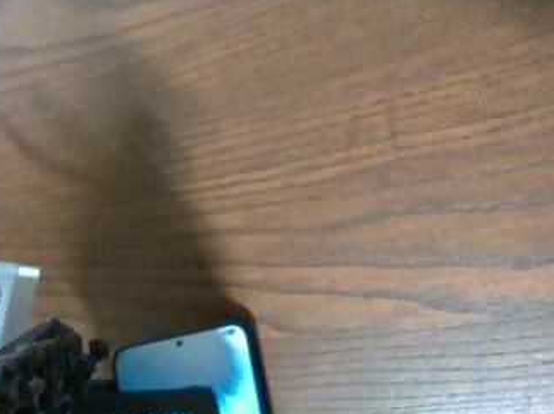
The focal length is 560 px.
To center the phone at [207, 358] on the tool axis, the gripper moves 68 millimeters left and 157 millimeters down.
